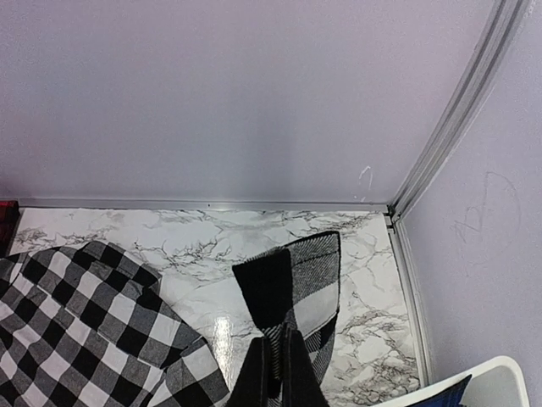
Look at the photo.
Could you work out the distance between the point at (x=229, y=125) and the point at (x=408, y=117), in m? 0.275
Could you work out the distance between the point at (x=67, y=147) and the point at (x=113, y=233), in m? 0.178
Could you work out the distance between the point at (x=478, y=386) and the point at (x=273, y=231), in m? 0.409
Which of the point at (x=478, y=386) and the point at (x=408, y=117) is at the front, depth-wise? point at (x=478, y=386)
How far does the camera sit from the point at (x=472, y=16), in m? 0.257
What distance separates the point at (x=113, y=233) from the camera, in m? 0.485
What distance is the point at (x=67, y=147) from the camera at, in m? 0.417
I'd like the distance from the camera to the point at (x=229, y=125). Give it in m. 0.411
